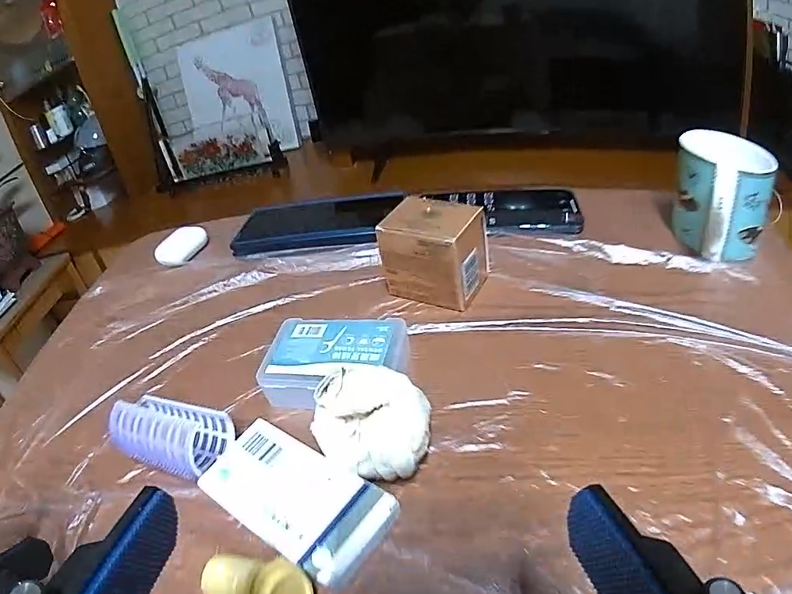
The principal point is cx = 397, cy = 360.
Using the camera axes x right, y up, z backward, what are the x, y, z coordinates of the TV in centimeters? (31.0, 84.5, -91.9)
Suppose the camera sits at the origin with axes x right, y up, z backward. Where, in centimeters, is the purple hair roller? (-10.7, -3.8, -22.7)
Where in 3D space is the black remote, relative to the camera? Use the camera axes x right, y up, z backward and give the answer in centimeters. (11.6, 14.0, -38.7)
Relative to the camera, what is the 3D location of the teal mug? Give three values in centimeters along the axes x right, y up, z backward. (24.2, 11.6, -26.0)
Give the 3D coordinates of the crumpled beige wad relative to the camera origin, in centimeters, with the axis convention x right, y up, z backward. (-0.3, -2.8, -21.7)
